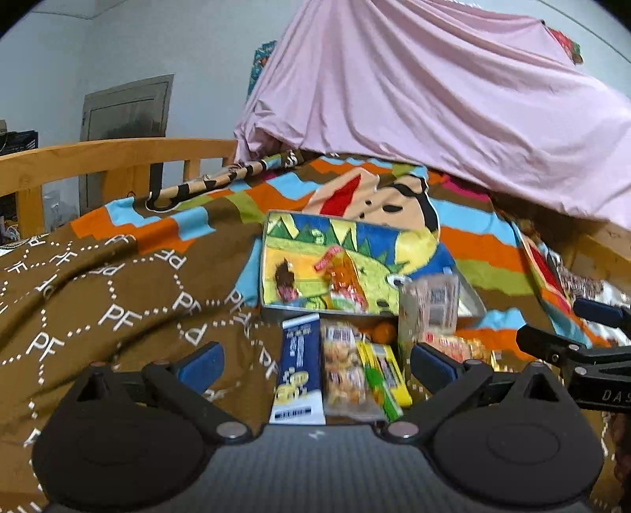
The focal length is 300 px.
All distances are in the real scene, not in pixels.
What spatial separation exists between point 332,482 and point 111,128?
2.040m

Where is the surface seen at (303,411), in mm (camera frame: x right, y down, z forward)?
(-11, 102, 201)

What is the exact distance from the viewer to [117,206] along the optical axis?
38.6cm

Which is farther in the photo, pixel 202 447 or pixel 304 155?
pixel 304 155

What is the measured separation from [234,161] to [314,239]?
19.14 inches

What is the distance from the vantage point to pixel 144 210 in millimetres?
440

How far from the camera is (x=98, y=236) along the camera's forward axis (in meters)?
0.327

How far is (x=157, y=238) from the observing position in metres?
0.319

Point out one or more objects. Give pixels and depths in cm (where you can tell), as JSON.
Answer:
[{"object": "pink sheet", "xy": [454, 103], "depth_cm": 68.4}, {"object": "biscuit pack", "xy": [344, 367], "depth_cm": 25.1}, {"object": "striped cartoon blanket", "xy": [481, 249], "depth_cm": 58.0}, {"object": "wooden rail", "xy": [99, 154], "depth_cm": 36.4}, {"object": "shallow tray", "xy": [272, 312], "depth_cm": 34.3}, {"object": "clear upright packet", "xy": [432, 306]}]

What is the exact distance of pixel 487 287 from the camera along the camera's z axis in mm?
508

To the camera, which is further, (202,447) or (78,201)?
(78,201)

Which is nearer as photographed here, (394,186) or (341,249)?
(341,249)

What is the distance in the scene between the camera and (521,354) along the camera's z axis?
0.344 m

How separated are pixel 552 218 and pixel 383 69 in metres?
0.753

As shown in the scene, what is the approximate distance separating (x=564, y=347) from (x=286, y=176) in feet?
2.117

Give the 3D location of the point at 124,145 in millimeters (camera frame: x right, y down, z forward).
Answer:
(-359, -238, 414)

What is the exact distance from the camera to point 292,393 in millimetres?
220

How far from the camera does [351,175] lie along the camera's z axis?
68.0 cm
